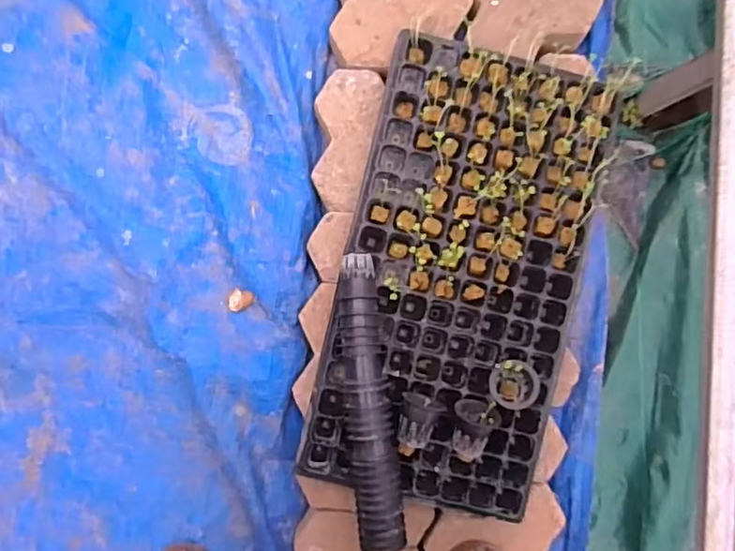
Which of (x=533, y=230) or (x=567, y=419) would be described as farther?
(x=567, y=419)

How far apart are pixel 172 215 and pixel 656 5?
67.7cm

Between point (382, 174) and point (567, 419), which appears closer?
point (382, 174)

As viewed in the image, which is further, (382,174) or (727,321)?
(382,174)

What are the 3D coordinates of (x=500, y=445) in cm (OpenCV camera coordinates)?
(15.7, 20.1, 73.6)

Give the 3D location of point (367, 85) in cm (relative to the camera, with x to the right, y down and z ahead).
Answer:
(0.1, -23.6, 77.6)

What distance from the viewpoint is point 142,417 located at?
81.9 cm

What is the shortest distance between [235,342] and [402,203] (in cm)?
27.3

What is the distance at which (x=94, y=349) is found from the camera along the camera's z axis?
0.820m

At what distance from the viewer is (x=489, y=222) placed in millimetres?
746

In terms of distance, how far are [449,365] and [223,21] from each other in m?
0.509

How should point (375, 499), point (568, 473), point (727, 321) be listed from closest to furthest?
1. point (727, 321)
2. point (375, 499)
3. point (568, 473)

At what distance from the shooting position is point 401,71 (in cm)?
73.8

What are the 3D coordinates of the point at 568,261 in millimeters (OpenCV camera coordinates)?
(240, -16, 745)

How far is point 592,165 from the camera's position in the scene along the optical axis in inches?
29.49

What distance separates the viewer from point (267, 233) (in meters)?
0.786

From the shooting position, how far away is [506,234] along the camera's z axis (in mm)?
731

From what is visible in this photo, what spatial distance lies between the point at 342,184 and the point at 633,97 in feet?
1.314

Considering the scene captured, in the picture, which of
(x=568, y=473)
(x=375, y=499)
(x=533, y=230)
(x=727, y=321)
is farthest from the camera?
(x=568, y=473)

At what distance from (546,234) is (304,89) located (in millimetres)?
356

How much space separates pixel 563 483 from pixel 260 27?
71.0 centimetres

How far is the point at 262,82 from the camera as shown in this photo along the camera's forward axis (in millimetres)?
773

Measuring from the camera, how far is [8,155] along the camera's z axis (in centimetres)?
79.7
